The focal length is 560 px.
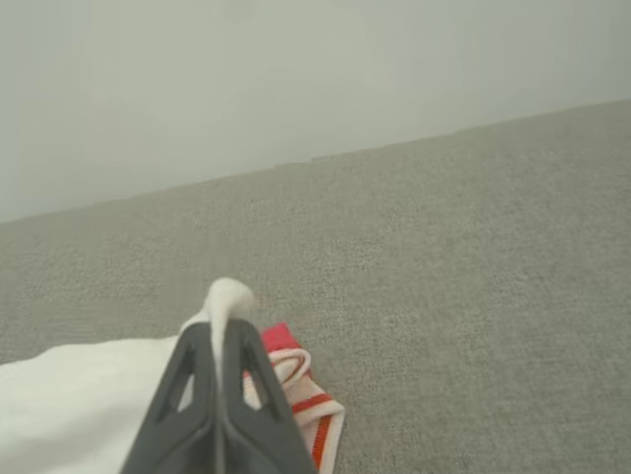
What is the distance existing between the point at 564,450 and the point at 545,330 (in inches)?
2.15

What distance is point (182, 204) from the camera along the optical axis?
1.263 feet

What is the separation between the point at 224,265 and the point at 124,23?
314 millimetres

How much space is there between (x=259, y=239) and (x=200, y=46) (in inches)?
10.74

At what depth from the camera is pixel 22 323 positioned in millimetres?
281

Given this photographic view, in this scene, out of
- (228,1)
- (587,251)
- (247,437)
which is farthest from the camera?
(228,1)

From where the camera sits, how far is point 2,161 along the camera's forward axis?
550 millimetres

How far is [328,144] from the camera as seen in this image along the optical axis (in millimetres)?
559

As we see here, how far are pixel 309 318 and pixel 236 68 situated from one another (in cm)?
34.4

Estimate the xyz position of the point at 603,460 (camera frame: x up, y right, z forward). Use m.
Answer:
(-0.067, 0.087, 0.169)

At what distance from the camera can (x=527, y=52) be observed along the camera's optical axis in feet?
1.74

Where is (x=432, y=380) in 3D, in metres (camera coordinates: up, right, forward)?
(-0.052, 0.043, 0.203)

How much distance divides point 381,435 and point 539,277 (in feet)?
0.34

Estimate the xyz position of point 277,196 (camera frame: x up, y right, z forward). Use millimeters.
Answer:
(26, -24, 365)

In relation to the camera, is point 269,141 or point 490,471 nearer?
point 490,471

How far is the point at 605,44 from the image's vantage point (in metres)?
0.53

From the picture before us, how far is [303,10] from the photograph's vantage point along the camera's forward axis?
19.94 inches

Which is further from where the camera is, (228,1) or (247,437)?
(228,1)

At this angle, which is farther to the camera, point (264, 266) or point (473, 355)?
point (264, 266)

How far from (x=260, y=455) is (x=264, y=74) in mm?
492

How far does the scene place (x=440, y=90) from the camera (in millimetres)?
541

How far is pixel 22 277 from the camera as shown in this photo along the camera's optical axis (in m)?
0.33

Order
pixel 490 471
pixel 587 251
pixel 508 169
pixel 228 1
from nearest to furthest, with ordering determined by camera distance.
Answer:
pixel 490 471 → pixel 587 251 → pixel 508 169 → pixel 228 1
